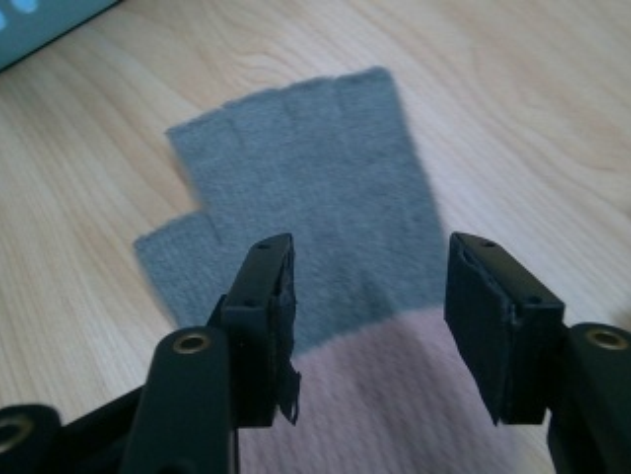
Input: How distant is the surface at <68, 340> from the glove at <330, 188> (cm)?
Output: ~11.0 cm
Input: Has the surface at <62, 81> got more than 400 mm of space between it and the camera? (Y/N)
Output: N
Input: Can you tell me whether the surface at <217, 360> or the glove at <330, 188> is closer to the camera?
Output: The surface at <217, 360>
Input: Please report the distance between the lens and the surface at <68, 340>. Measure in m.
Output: ~0.157 m
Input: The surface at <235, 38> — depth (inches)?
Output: ~7.8 in
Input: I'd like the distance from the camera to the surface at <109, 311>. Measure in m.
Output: ~0.159 m
